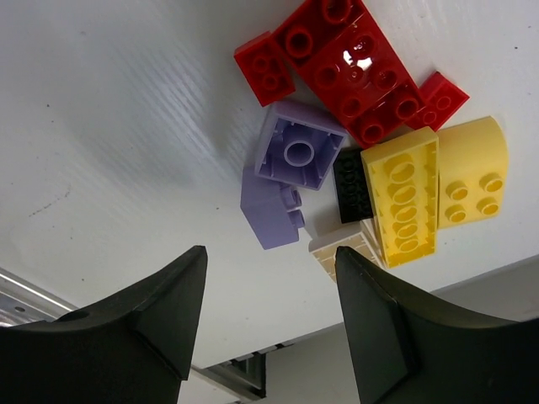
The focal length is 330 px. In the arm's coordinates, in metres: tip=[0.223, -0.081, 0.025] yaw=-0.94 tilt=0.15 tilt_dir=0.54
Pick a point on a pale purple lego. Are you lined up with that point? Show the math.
Pale purple lego: pixel (301, 138)
Going straight down, the gripper lands at: (269, 231)
Error right in the picture ≈ 0.014 m
Error up in the picture ≈ 0.044 m
Picture right, in the arm's axes = (cos(yaw), sin(yaw)) = (cos(-0.94), sin(-0.94)) = (0.590, -0.808)
Picture up, in the arm's axes = (-sin(yaw), cos(yaw)) = (0.808, 0.590)
Move = error right × picture right + error up × picture up = 0.014 × (0.590, -0.808) + 0.044 × (0.808, 0.590) = (0.044, 0.015) m
Target = tip + move = (0.223, -0.081) + (0.044, 0.015) = (0.267, -0.066) m
Length of the move = √(0.044² + 0.015²) = 0.046 m
Lined up (within 0.02 m)? 0.046 ≥ 0.02, so no
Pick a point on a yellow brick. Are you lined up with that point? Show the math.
Yellow brick: pixel (401, 166)
Going straight down, the gripper lands at: (269, 231)
Error right in the picture ≈ 0.061 m
Error up in the picture ≈ 0.029 m
Picture right, in the arm's axes = (cos(yaw), sin(yaw)) = (cos(-0.94), sin(-0.94)) = (0.590, -0.808)
Picture up, in the arm's axes = (-sin(yaw), cos(yaw)) = (0.808, 0.590)
Move = error right × picture right + error up × picture up = 0.061 × (0.590, -0.808) + 0.029 × (0.808, 0.590) = (0.059, -0.032) m
Target = tip + move = (0.223, -0.081) + (0.059, -0.032) = (0.282, -0.113) m
Length of the move = √(0.059² + (-0.032)²) = 0.067 m
Lined up (within 0.02 m)? 0.067 ≥ 0.02, so no
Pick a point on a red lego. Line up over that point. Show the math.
Red lego: pixel (261, 63)
Going straight down, the gripper lands at: (269, 231)
Error right in the picture ≈ -0.003 m
Error up in the picture ≈ 0.071 m
Picture right, in the arm's axes = (cos(yaw), sin(yaw)) = (cos(-0.94), sin(-0.94)) = (0.590, -0.808)
Picture up, in the arm's axes = (-sin(yaw), cos(yaw)) = (0.808, 0.590)
Move = error right × picture right + error up × picture up = -0.003 × (0.590, -0.808) + 0.071 × (0.808, 0.590) = (0.056, 0.044) m
Target = tip + move = (0.223, -0.081) + (0.056, 0.044) = (0.279, -0.037) m
Length of the move = √(0.056² + 0.044²) = 0.071 m
Lined up to begin with (within 0.02 m)? 0.071 ≥ 0.02, so no
